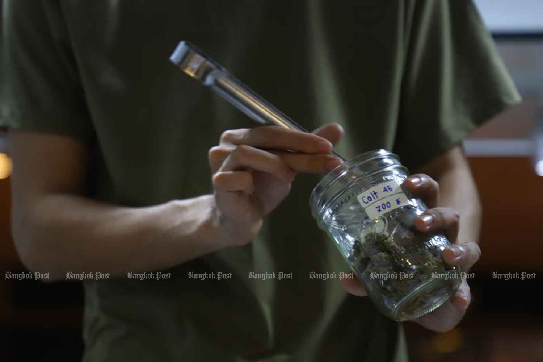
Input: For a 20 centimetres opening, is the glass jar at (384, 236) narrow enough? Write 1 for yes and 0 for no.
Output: 1
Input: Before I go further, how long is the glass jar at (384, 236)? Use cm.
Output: 12.5 centimetres
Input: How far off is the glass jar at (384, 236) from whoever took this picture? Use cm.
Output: 73.7 centimetres
